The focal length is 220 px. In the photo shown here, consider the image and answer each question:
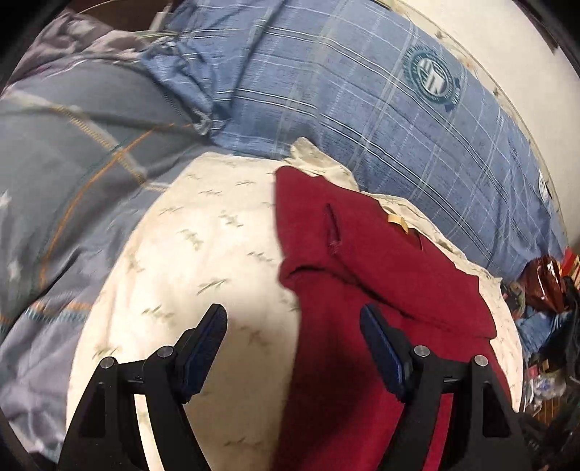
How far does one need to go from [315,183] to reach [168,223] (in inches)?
6.70

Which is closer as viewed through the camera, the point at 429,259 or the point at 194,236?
the point at 194,236

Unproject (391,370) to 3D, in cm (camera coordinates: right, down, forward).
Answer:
(3.8, 4.7, 7.1)

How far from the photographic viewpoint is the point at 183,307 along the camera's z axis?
14.9 cm

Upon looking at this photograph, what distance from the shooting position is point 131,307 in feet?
0.431

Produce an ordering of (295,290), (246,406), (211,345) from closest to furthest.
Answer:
(211,345), (246,406), (295,290)

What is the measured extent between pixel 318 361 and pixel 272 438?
67mm

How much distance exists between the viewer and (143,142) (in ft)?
0.715

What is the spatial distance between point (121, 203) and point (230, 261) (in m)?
0.150

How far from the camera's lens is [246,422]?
0.365ft

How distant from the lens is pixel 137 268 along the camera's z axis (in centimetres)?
15.5

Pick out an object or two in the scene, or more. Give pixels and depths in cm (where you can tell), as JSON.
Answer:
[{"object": "dark red garment", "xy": [381, 275], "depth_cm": 22.3}, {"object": "grey plaid duvet", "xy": [65, 174]}, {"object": "tan label", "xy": [397, 219], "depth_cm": 36.8}, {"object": "cream leaf-print pillow", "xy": [203, 254], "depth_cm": 18.6}, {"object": "blue plaid pillow", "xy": [363, 94], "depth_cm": 34.3}]

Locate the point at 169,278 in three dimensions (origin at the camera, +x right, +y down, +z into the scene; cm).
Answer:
(-9.6, 2.4, 15.9)

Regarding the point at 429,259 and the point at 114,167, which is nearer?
the point at 114,167

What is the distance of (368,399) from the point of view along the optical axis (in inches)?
4.96

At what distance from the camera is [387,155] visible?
0.392 metres

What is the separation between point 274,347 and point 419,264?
22.4cm

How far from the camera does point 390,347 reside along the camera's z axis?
0.254 ft
